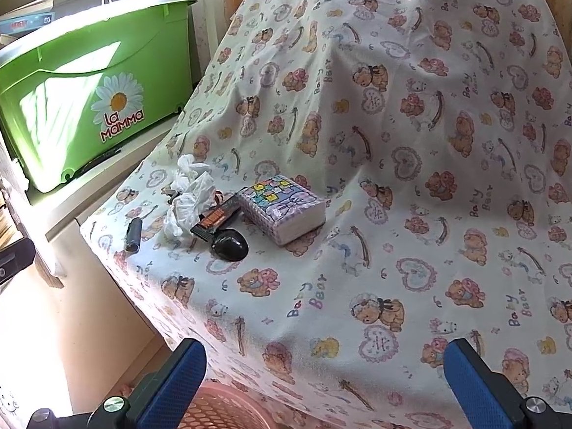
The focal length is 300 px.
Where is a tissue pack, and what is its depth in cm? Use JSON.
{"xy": [284, 209], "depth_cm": 25.3}
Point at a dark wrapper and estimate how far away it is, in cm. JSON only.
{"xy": [215, 219], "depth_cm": 27.6}
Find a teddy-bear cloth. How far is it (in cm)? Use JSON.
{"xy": [400, 170], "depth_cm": 29.7}
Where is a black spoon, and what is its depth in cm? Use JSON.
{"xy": [228, 244], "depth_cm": 25.6}
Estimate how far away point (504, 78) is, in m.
0.270
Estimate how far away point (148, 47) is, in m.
0.389
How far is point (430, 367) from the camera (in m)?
0.176
